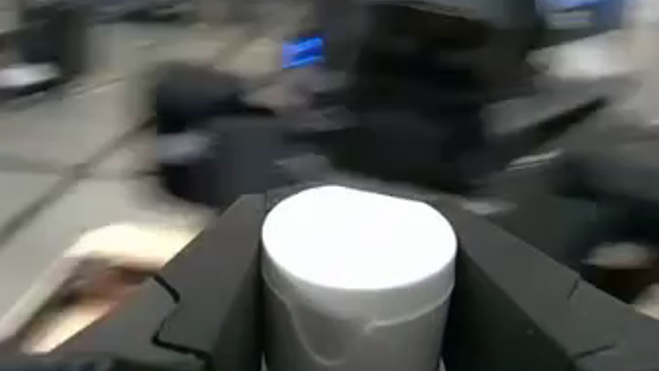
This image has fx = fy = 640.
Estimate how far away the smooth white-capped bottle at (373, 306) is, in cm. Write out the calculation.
Actual size: about 2.4 cm
Edge pixels: (265, 306), (448, 306)
Apparent size = 448 - 265 = 183 px
Distance from the camera = focal length * actual size / apparent size = 640 * 2.4 / 183 = 8.4 cm
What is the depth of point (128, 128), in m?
3.716
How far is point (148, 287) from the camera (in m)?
0.072
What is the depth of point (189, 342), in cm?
6.1
